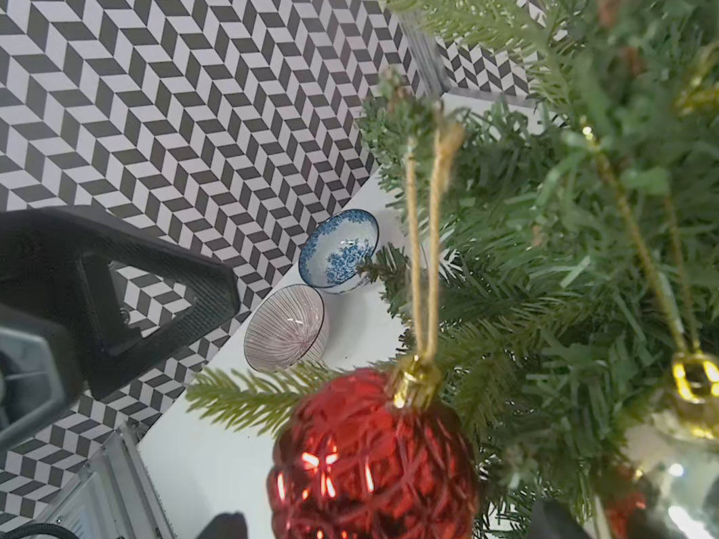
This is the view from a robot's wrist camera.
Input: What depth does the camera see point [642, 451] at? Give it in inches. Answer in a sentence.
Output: The depth is 3.8 in.
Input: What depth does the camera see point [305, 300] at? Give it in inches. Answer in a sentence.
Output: The depth is 23.7 in.
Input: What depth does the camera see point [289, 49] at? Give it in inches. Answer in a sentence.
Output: The depth is 24.0 in.
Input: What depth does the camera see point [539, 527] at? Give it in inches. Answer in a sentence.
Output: The depth is 3.2 in.
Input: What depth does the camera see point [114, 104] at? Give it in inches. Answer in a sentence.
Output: The depth is 19.9 in.
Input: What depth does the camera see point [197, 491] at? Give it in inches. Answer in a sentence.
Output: The depth is 20.1 in.
